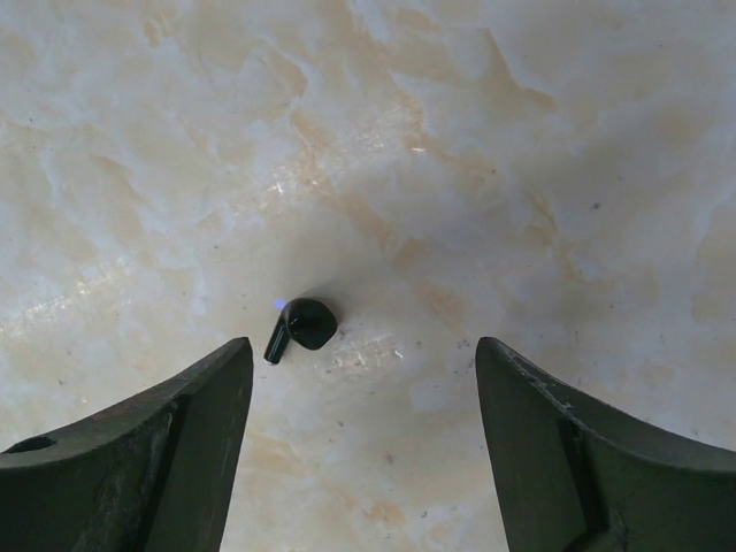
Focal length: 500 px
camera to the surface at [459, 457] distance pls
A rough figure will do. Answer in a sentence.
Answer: The estimated depth of the surface at [459, 457] from the camera is 0.18 m.
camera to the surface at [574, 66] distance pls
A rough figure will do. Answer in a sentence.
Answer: The estimated depth of the surface at [574, 66] from the camera is 0.13 m.
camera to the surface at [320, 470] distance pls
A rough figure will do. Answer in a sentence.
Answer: The estimated depth of the surface at [320, 470] from the camera is 0.19 m.
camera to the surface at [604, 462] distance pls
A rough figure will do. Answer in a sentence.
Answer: The estimated depth of the surface at [604, 462] from the camera is 0.07 m.
